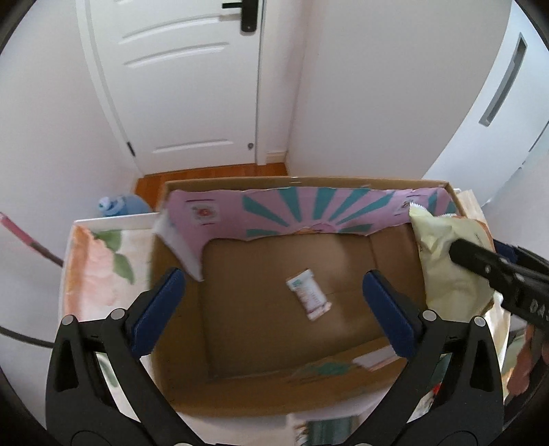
Query: So how far away from us is the surface at (215, 112) in this picture in mm?
Result: 953 mm
Query: What's the distance to the surface at (164, 73) from the camera position in mm?
Result: 702 mm
Query: Between the surface at (294, 139) and the surface at (194, 309), which is at greater depth?
Result: the surface at (294, 139)
Query: Compute the depth of the surface at (163, 131) in camera coordinates. (Unit: mm)
Result: 968 mm
Query: Tell me the distance between the surface at (166, 149) and the surface at (164, 73). (Unit: mm)
Result: 475 mm
Query: What depth would a depth sensor at the camera report for the surface at (166, 149) in mm?
Result: 1077 mm
Query: What's the range from the camera to the surface at (249, 39) in mm?
Result: 660 mm
